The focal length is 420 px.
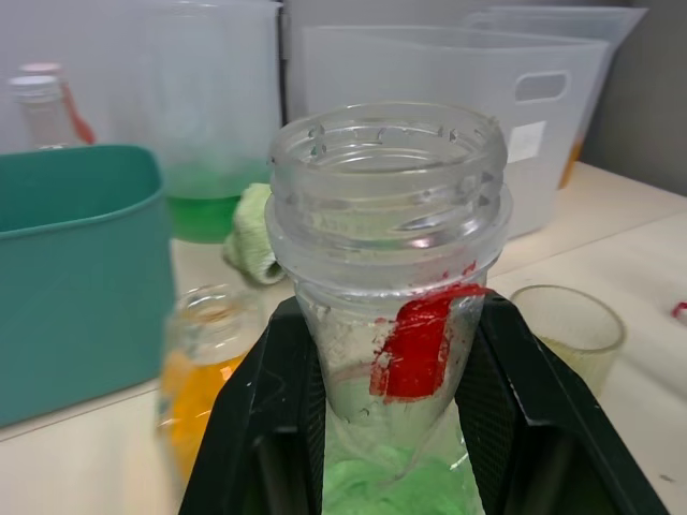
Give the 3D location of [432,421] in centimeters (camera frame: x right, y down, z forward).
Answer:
(1.6, 3.0, 7.8)

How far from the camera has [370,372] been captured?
6.9cm

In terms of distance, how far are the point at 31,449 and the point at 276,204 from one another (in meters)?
0.325

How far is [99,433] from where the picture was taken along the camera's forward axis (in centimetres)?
29.5

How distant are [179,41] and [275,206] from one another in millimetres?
439

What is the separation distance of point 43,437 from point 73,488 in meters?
0.054

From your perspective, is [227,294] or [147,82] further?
[147,82]

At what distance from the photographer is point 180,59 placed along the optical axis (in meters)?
0.433

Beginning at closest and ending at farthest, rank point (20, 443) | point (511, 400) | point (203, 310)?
point (511, 400), point (203, 310), point (20, 443)

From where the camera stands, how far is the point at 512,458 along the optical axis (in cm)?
6.0

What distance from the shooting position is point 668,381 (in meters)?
0.339

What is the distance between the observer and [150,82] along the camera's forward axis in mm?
445

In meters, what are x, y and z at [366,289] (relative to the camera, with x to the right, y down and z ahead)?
(0.004, 0.005, 0.063)

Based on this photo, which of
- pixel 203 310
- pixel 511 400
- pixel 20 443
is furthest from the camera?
pixel 20 443

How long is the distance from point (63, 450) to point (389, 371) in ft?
1.025

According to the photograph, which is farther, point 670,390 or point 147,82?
point 147,82

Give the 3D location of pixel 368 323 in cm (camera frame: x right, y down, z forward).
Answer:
(0.4, 1.0, 6.5)

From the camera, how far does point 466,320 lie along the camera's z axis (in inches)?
2.67

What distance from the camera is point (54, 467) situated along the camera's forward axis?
27.4 cm

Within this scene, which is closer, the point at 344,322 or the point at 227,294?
the point at 344,322

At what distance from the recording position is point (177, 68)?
437mm

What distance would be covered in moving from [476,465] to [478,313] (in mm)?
26

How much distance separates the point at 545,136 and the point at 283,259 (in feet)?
1.597
